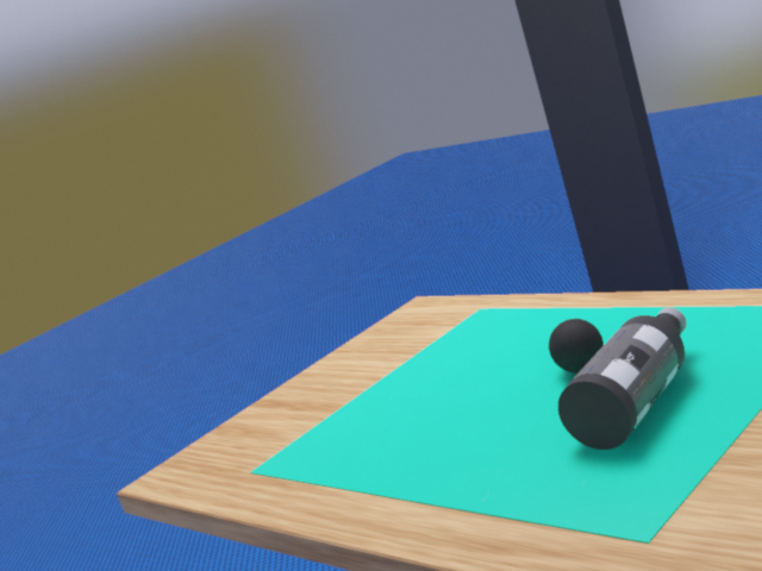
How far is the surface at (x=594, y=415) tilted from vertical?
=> 0 degrees
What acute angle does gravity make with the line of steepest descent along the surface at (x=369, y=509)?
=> 90 degrees
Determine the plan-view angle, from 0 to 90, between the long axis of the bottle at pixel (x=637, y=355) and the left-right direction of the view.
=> 54 degrees
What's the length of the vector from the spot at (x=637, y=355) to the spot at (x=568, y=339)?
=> 13 centimeters
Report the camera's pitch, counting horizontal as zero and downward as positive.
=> 15 degrees
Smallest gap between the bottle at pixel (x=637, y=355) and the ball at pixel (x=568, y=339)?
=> 3 centimeters
